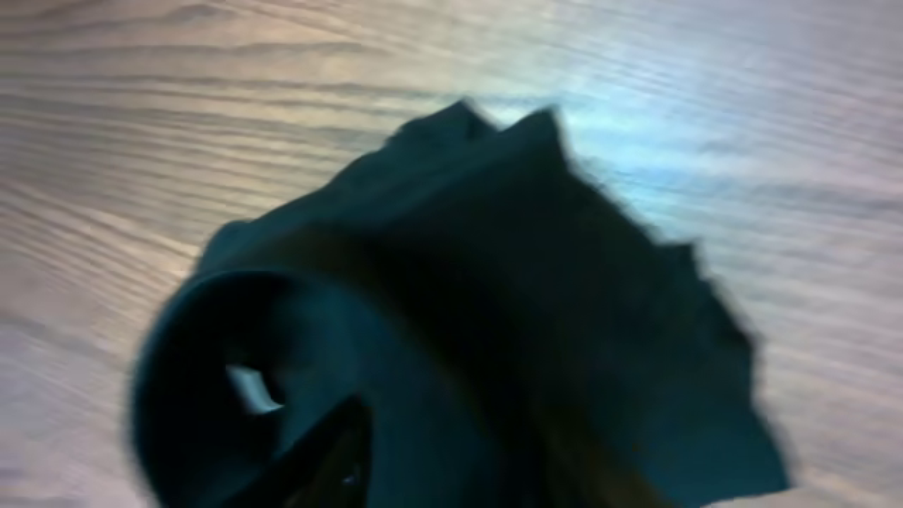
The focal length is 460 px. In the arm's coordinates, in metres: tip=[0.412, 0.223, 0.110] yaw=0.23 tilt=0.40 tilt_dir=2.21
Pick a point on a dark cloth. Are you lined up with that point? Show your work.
Dark cloth: pixel (553, 326)
Going straight down, the gripper lands at: (490, 312)
Gap right in the image ≈ 0.027 m
Gap up in the image ≈ -0.001 m
Image right, in the arm's axes = (cos(yaw), sin(yaw)) = (cos(0.23), sin(0.23)) = (0.974, 0.228)
Image up, in the arm's axes = (-sin(yaw), cos(yaw)) = (-0.228, 0.974)
Move = gap right × image right + gap up × image up = 0.027 × (0.974, 0.228) + (-0.001) × (-0.228, 0.974) = (0.027, 0.005) m
New position = tip + move = (0.412, 0.223) + (0.027, 0.005) = (0.439, 0.228) m
Distance to move = √(0.027² + 0.005²) = 0.027 m
Lined up (within 0.02 m)? 0.027 ≥ 0.02, so no
